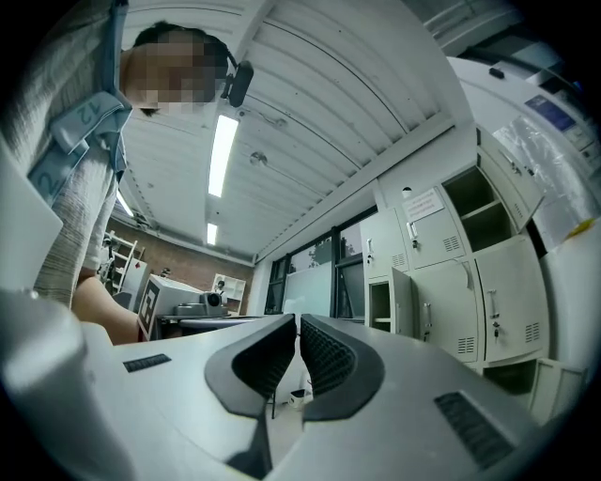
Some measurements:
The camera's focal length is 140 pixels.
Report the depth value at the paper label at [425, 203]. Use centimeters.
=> 61 cm
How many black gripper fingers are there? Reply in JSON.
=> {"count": 2}
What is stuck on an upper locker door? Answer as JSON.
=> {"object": "white paper sign with red text", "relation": "on", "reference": "upper locker door"}
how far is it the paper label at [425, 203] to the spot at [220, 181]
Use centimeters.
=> 199 cm
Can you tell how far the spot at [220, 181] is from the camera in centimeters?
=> 155 cm
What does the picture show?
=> A wide-angle view from a gripper in a room with pale metal lockers on the right, a ribbed white ceiling with lights, and a person leaning in on the left.
